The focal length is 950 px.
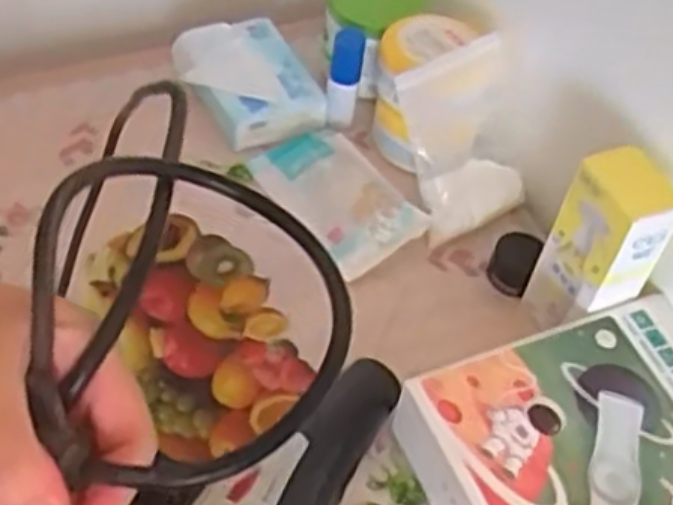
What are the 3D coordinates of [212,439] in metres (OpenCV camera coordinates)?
(-0.087, 0.130, 0.678)

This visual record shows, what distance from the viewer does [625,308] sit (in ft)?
2.290

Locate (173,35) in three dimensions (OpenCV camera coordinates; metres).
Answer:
(-0.158, -0.212, 0.917)

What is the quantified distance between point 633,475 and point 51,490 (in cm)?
41.9

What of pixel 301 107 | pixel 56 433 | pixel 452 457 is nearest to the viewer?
pixel 56 433

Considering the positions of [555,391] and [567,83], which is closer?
[555,391]

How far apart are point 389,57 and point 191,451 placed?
0.359 metres

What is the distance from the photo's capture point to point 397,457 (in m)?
0.685

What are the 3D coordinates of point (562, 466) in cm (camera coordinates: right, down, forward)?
(14.4, 13.5, 61.3)

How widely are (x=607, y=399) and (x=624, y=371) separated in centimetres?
2.7

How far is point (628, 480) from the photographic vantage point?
0.615 m

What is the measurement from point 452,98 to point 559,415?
0.893ft

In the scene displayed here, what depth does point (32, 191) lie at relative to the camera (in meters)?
0.795

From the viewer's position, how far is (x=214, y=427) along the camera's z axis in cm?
68.2

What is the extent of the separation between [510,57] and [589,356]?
0.267m

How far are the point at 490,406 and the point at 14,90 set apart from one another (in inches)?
20.69

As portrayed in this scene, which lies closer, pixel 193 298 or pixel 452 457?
pixel 452 457

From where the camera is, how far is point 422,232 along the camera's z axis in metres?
0.803

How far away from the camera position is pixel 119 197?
2.526 feet

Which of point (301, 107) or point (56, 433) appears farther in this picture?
point (301, 107)

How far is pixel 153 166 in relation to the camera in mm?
375

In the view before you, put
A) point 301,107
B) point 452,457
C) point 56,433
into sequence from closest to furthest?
1. point 56,433
2. point 452,457
3. point 301,107

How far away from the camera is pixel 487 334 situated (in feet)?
2.418
